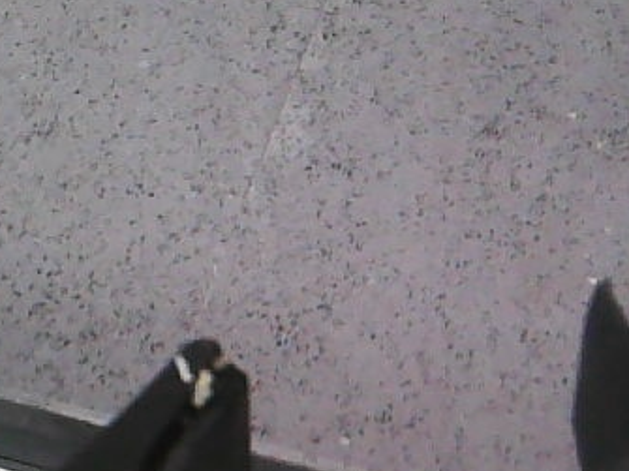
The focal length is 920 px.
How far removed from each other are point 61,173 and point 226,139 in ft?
0.20

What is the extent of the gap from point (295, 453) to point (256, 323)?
0.151 feet

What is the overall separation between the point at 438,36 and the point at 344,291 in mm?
123

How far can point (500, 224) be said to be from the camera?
1.105 feet

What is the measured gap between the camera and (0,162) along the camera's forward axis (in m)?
0.36

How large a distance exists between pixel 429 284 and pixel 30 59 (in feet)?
0.62

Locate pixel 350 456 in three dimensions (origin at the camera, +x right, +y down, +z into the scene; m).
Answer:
(0.012, 0.069, 0.300)

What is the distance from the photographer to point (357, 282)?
0.33 meters

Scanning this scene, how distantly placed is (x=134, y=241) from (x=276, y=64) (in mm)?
93

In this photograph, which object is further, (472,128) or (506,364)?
(472,128)

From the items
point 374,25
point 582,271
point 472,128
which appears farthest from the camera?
point 374,25

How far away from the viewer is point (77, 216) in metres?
0.35

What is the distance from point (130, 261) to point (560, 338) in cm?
15.3

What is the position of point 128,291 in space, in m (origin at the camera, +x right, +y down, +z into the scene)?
(-0.064, 0.019, 0.331)

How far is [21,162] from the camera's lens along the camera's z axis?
36.0 cm

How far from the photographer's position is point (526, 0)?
1.274 ft

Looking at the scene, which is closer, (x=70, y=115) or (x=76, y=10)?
(x=70, y=115)

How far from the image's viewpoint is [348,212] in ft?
1.12

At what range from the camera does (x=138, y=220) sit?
0.34m

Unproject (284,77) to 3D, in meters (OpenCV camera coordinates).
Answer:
(-0.012, -0.064, 0.372)

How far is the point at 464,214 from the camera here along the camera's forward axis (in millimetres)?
339

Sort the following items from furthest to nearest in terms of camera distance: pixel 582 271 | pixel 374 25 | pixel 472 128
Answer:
pixel 374 25
pixel 472 128
pixel 582 271
